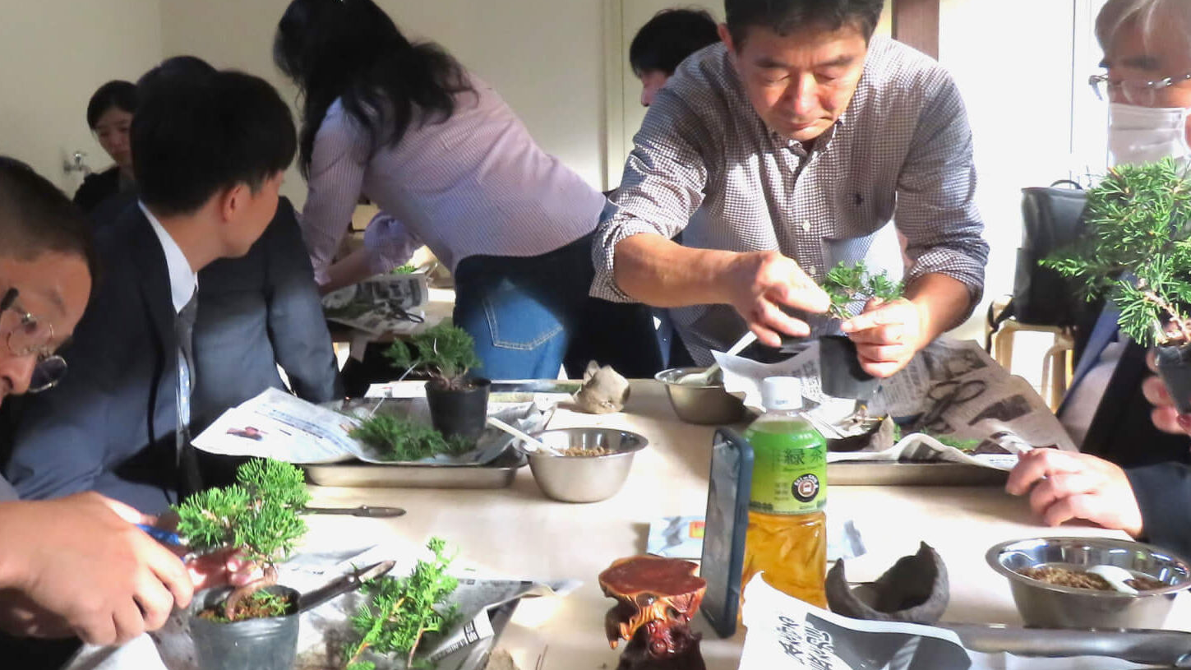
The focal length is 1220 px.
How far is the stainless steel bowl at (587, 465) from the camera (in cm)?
169.5
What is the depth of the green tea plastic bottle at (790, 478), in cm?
122.5
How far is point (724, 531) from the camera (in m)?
1.204
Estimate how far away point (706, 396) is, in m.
2.143
